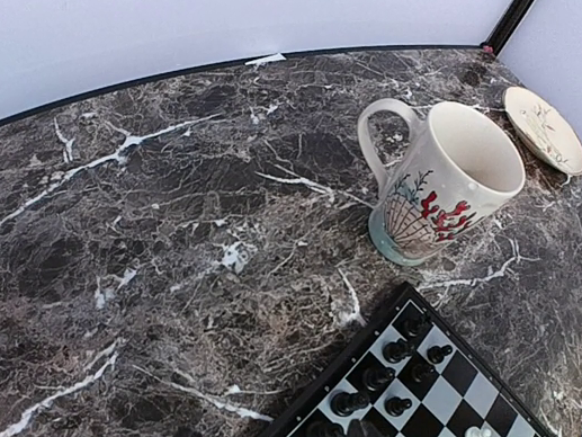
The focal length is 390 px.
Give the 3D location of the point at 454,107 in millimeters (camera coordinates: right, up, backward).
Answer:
(134, 91, -290)

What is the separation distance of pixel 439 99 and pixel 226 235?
1.311 ft

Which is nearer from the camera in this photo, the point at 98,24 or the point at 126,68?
the point at 98,24

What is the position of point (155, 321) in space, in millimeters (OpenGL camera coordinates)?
(-105, -80, -281)

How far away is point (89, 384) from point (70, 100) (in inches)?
12.21

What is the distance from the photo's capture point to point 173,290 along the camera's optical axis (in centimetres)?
29.8

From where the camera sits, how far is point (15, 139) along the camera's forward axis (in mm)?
334

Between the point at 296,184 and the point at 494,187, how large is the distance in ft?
0.619

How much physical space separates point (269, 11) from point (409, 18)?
280 millimetres

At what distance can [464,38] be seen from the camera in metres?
0.718

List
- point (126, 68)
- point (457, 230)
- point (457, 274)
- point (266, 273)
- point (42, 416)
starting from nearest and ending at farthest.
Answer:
point (42, 416)
point (457, 230)
point (266, 273)
point (457, 274)
point (126, 68)

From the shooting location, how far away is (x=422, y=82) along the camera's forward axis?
55.4cm

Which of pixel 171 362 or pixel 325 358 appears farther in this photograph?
pixel 325 358

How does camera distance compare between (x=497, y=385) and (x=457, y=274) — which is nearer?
(x=497, y=385)

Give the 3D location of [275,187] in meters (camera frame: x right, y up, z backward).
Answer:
(-0.015, 0.030, -0.376)

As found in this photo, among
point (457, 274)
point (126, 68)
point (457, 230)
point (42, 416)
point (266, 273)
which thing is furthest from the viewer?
point (126, 68)

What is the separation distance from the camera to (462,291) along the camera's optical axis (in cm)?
36.6

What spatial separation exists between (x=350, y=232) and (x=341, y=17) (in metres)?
0.343

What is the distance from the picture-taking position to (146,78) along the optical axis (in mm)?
435

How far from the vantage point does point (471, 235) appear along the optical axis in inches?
16.08

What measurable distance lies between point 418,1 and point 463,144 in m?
0.394

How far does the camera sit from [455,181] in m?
0.253

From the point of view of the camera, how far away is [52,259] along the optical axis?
0.283 metres
